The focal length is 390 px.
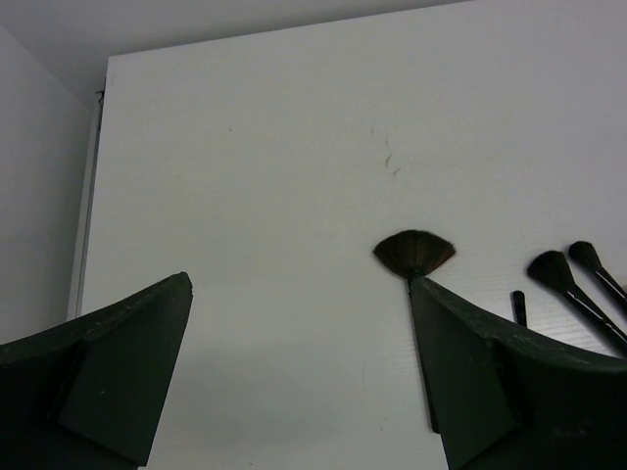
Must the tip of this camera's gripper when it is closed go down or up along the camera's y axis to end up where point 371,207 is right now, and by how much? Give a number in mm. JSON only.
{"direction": "up", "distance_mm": 49}

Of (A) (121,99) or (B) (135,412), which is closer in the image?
(B) (135,412)

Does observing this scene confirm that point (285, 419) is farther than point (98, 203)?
No

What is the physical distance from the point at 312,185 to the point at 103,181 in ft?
0.834

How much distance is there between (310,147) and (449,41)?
22.2 centimetres

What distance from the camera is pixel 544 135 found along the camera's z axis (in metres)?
0.419

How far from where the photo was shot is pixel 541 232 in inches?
15.19

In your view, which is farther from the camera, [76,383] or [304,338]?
[304,338]

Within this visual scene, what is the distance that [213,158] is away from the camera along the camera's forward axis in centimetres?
45.3

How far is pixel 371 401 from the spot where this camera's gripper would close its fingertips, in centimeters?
25.2

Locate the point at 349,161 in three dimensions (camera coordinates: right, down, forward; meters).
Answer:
(0.036, -0.084, 0.433)

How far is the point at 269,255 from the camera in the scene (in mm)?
408

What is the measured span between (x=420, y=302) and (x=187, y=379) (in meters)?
0.313

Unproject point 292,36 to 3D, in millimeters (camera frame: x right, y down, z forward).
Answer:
(-32, -261, 500)

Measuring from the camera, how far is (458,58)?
0.462 m

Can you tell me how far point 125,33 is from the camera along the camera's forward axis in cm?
51.6

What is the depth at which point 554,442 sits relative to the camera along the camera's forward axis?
0.063 metres

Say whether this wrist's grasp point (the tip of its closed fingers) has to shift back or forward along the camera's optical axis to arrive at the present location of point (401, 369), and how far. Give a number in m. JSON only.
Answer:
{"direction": "forward", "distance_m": 0.211}

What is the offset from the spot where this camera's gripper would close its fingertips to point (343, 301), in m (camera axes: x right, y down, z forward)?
(0.033, 0.047, 0.236)

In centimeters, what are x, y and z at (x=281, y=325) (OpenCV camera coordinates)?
(-3.6, 9.0, 38.4)

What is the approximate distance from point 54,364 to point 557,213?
437mm

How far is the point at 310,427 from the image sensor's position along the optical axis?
1.156 feet

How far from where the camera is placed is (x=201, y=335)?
1.277 ft

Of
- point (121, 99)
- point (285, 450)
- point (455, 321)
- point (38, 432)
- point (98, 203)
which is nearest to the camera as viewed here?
point (38, 432)

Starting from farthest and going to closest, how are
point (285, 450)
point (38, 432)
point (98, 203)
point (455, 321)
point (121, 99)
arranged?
1. point (121, 99)
2. point (98, 203)
3. point (285, 450)
4. point (455, 321)
5. point (38, 432)

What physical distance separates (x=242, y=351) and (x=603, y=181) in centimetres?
41.1

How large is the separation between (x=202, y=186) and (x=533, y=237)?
0.361 m
